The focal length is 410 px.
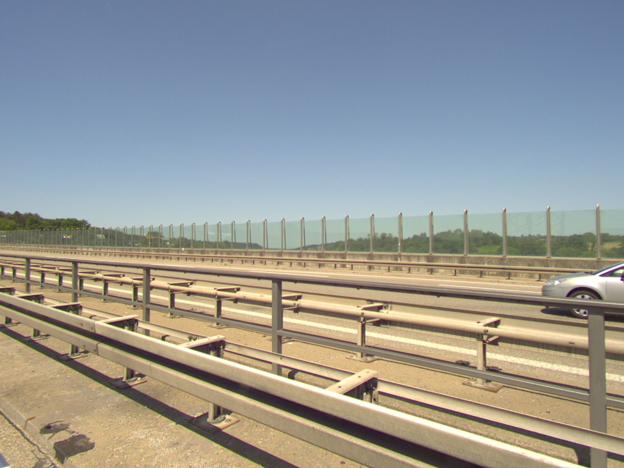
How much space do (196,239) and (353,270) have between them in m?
18.5

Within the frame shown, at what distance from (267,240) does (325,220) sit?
20.3 ft

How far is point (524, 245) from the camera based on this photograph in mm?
21391

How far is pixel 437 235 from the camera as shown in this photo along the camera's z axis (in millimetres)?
24537

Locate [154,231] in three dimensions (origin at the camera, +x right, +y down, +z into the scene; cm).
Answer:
(-1710, -25, 4389)

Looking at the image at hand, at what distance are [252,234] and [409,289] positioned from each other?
20.9 m

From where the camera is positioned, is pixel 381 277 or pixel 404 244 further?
pixel 404 244

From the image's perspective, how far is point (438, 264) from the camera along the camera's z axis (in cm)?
2277

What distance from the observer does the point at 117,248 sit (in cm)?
4927

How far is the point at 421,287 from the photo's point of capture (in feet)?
54.4

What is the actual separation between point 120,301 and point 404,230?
19.4 m

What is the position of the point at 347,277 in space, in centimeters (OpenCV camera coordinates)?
(189, 229, 2217)

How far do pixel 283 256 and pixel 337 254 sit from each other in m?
4.95

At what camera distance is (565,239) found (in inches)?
798

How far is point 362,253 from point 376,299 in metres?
15.3

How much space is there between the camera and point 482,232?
74.1ft

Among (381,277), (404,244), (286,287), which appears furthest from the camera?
(404,244)

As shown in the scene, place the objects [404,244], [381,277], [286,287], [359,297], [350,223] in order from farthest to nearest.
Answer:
[350,223], [404,244], [381,277], [286,287], [359,297]

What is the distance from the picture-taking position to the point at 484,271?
836 inches

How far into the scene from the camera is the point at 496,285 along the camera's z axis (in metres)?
18.8

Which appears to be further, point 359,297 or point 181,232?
point 181,232

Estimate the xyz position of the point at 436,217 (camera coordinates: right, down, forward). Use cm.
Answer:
(733, -94, 2452)

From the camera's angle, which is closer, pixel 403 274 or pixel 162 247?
pixel 403 274
